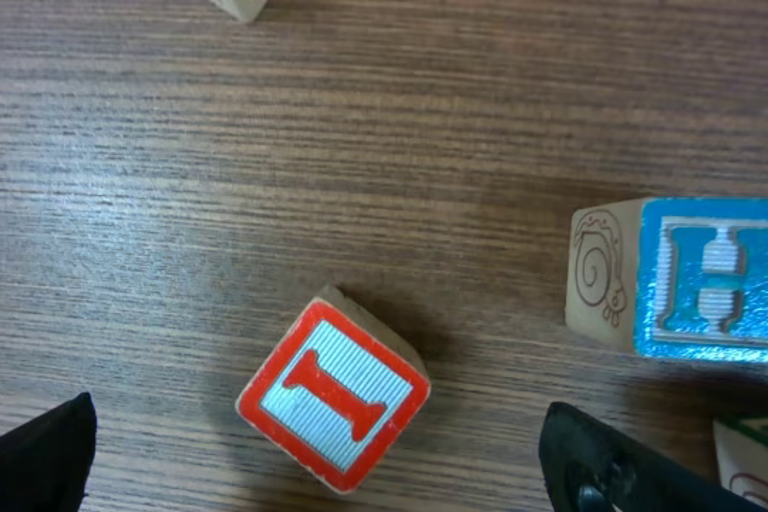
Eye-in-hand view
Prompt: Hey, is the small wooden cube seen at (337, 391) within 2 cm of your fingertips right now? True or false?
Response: True

